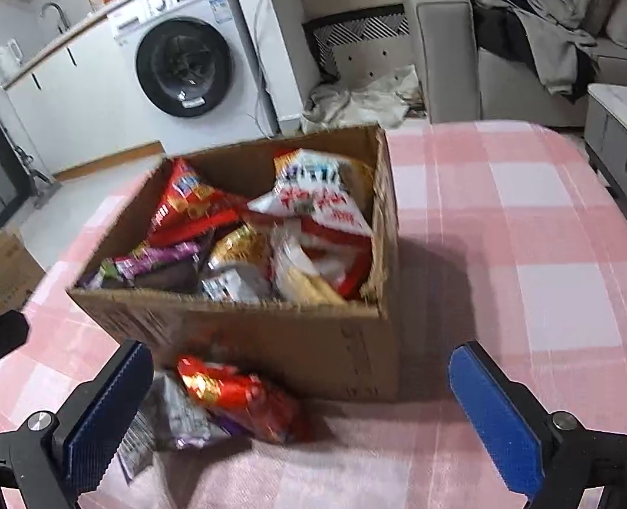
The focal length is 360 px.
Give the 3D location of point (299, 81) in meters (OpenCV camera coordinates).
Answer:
(-0.074, -0.989, 1.908)

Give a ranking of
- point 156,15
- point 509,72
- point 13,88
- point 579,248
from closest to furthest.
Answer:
point 579,248
point 509,72
point 156,15
point 13,88

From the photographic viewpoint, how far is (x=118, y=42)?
5.577ft

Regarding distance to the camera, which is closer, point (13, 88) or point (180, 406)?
point (180, 406)

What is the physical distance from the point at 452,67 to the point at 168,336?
4.632 ft

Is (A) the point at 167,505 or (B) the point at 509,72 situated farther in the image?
(B) the point at 509,72

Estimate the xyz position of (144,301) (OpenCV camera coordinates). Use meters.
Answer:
(-0.103, 0.029, 0.203)

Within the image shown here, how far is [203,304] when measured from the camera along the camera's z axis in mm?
188

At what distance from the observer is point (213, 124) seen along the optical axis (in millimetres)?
2049

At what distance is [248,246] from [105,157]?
284.3cm

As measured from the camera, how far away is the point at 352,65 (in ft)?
7.891

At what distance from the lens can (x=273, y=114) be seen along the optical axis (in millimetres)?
1989

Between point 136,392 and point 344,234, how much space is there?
167mm

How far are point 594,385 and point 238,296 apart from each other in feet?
0.908

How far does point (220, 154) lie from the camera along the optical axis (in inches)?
13.01

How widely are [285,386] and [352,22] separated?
261.9cm

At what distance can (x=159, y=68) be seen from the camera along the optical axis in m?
1.809

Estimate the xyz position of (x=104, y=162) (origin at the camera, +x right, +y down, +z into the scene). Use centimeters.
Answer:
(-169.7, -73.8, 251.8)

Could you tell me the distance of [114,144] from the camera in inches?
94.29

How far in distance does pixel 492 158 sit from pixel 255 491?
45.1cm

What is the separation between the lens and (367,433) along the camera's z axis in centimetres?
22.9

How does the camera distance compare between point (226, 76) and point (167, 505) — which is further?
point (226, 76)

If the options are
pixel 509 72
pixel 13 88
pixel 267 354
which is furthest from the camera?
pixel 13 88
